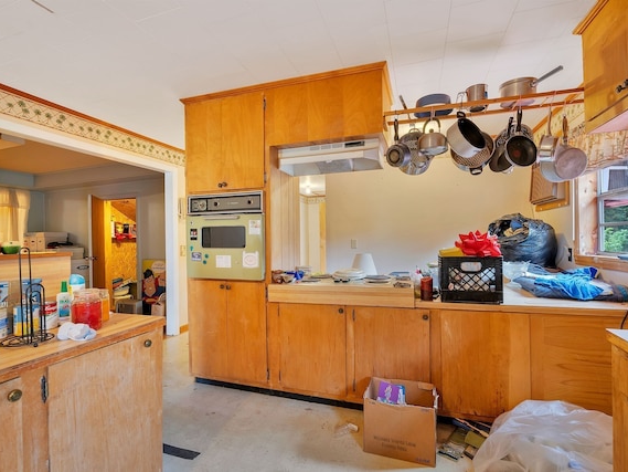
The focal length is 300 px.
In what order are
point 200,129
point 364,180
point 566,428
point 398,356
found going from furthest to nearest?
point 364,180 → point 200,129 → point 398,356 → point 566,428

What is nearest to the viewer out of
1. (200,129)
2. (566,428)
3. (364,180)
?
(566,428)

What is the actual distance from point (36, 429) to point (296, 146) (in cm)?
214

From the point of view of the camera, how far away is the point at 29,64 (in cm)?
210

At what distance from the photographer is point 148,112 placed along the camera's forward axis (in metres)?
2.92

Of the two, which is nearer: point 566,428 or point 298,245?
point 566,428

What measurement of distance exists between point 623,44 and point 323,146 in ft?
5.41

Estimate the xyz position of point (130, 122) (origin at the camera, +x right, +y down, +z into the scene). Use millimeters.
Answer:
(-1914, -1188, 3148)

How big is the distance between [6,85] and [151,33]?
157cm

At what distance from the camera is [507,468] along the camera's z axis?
1.49 m

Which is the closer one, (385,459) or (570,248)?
(385,459)

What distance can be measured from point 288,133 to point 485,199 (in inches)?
105

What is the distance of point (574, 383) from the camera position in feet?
5.93

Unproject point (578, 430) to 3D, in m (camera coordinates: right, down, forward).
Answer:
(1.36, 0.99, 1.55)

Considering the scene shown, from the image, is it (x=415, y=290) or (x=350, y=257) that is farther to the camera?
(x=350, y=257)

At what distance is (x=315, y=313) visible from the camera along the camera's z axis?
226 centimetres

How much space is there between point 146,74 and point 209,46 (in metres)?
0.67

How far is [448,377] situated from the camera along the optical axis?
1980 mm

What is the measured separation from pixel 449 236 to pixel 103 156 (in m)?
4.08

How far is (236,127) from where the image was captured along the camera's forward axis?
250 centimetres

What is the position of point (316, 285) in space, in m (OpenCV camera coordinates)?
(0.02, 0.37, 2.26)

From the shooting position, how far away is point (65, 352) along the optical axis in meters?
1.10

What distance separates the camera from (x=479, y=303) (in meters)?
1.94
